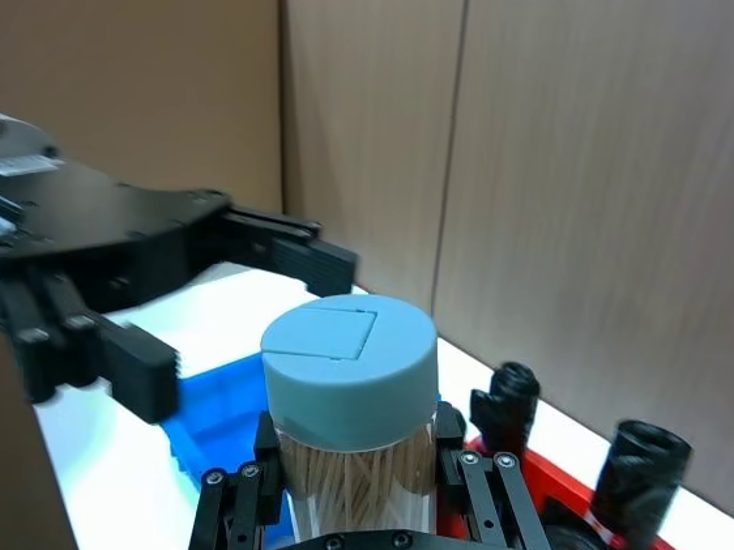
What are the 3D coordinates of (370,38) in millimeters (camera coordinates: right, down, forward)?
(4, -321, 690)

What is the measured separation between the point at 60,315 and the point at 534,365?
1.898 ft

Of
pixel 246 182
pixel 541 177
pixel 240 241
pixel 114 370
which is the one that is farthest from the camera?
pixel 246 182

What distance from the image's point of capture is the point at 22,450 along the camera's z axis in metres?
0.786

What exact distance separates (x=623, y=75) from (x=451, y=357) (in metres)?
0.387

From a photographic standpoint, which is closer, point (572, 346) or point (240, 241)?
point (240, 241)

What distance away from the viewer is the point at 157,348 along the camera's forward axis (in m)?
0.112

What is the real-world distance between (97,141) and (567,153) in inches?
24.85

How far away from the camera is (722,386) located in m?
0.464

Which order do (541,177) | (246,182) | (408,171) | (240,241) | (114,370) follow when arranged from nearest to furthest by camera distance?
1. (114,370)
2. (240,241)
3. (541,177)
4. (408,171)
5. (246,182)

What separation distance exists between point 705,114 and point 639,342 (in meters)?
0.217

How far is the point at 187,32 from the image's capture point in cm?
74.5

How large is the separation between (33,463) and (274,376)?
0.898 meters

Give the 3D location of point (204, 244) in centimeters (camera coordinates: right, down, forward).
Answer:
(-6.1, -1.1, 18.9)

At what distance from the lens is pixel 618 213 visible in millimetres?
497

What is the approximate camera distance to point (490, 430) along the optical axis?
411 millimetres

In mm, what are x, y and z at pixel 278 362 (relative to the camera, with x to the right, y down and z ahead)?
(-21, 21, 123)

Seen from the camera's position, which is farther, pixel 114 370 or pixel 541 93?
pixel 541 93

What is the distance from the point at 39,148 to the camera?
0.211 metres

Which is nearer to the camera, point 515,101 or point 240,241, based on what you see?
point 240,241

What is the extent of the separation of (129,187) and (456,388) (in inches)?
20.33

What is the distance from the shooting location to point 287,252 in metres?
0.195

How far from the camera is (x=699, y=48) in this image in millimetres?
413
